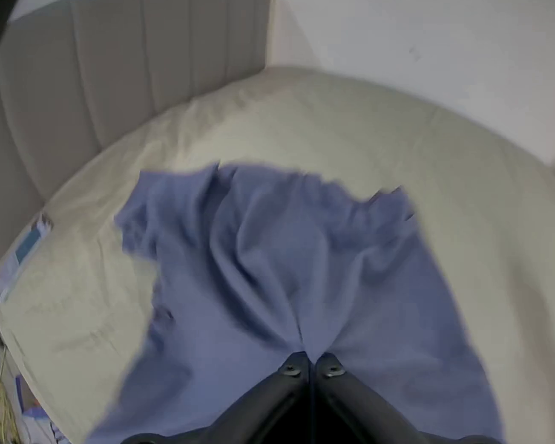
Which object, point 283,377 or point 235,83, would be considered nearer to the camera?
point 283,377

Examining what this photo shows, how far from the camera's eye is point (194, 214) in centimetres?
24.1

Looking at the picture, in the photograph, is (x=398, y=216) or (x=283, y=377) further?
(x=398, y=216)

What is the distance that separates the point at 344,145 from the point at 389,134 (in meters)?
0.137

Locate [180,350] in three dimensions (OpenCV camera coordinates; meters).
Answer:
(-0.082, 0.100, 0.169)

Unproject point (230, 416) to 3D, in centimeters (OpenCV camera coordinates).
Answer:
(-1.7, 5.7, 5.6)

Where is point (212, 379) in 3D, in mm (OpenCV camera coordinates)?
(-53, 116, 153)

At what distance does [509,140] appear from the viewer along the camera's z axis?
2.123ft

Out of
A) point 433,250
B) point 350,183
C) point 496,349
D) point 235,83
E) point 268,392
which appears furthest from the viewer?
point 235,83

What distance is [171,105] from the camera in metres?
0.555

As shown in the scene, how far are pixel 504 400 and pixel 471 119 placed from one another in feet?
3.215

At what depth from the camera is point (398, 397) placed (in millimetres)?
136

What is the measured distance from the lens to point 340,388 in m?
0.068

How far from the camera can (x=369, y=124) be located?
0.467 m

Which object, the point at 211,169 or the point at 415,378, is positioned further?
the point at 211,169

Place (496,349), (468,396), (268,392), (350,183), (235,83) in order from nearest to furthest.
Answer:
(268,392), (468,396), (496,349), (350,183), (235,83)

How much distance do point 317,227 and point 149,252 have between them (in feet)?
0.574

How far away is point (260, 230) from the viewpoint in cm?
23.5

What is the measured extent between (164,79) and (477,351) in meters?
0.766

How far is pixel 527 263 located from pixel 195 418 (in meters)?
0.465

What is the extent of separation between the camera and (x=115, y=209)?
0.284 metres

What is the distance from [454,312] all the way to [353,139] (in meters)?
0.330

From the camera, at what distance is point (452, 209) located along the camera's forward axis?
0.963 feet
